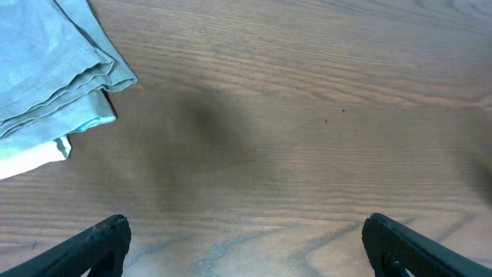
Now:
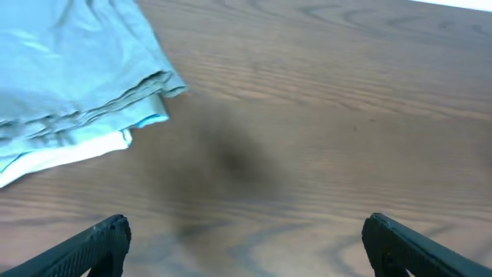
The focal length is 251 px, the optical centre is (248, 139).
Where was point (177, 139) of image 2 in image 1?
[127, 143]
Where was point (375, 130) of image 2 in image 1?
[346, 121]
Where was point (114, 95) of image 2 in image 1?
[39, 98]
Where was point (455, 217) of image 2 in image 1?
[417, 208]
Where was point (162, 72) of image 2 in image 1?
[102, 64]
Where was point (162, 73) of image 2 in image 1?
[102, 65]
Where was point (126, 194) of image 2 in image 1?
[69, 214]
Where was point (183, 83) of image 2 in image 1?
[132, 74]
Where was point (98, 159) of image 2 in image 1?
[29, 174]
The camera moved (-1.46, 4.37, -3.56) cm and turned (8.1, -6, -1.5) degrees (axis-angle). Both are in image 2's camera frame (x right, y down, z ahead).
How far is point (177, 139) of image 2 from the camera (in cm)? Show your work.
Same point in image 1: (127, 143)
Lens distortion: small
Corrected for the turn = (127, 143) rotated by (-8.1, 6, 1.5) degrees = (156, 175)
Disparity in y = 175 - 139 = 36 px
Pixels from centre = 175 - 139 = 36 px
Depth = (focal length * move down - pixels from centre * move ahead) / disparity = (251 * 4.37 - 36 * (-3.56)) / 36 = (1096.87 - (-128.16)) / 36 = 1225.03 / 36 = 34.0 cm
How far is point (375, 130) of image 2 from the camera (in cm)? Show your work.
Same point in image 1: (346, 121)
Lens distortion: small
Corrected for the turn = (346, 121) rotated by (-8.1, 6, 1.5) degrees = (378, 160)
Disparity in y = 160 - 130 = 30 px
Pixels from centre = 160 - 139 = 21 px
Depth = (focal length * move down - pixels from centre * move ahead) / disparity = (251 * 4.37 - 21 * (-3.56)) / 30 = (1096.87 - (-74.76)) / 30 = 1171.63 / 30 = 39.1 cm
